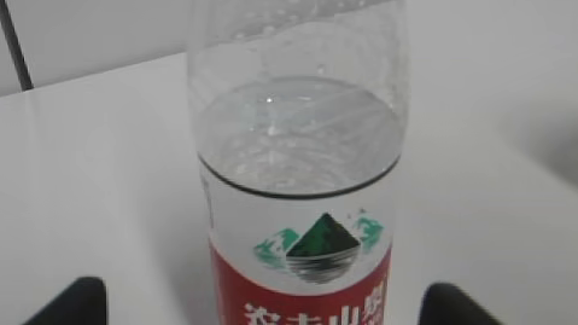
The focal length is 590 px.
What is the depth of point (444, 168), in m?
0.355
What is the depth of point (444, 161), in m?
0.361
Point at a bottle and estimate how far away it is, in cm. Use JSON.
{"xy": [298, 48], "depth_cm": 50.0}
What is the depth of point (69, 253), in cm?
31.4
